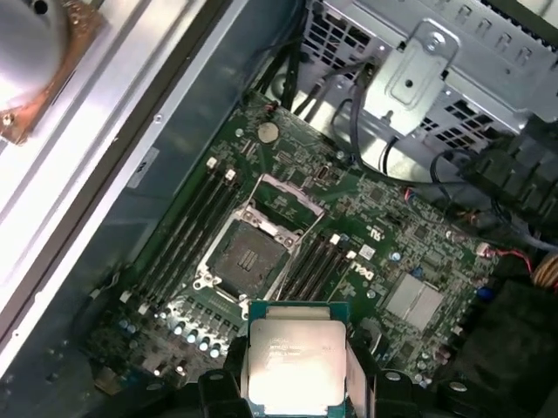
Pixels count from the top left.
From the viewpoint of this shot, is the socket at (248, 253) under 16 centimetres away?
No
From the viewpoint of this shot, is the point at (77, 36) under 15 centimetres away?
No
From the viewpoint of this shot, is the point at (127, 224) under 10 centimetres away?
No
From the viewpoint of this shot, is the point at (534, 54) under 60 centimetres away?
Yes
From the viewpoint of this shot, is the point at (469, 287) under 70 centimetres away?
Yes
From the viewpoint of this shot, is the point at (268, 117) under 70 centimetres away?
Yes
